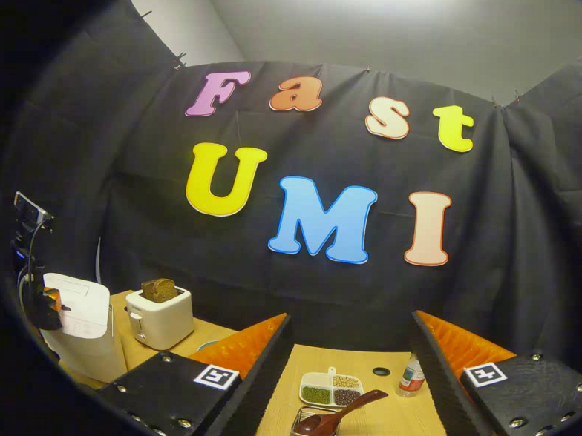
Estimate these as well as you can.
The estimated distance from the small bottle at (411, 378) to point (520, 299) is 48.9 cm.
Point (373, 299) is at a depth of 78.5 cm.
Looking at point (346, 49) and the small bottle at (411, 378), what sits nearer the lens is the small bottle at (411, 378).
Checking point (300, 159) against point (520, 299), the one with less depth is point (520, 299).
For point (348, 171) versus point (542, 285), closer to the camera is point (542, 285).
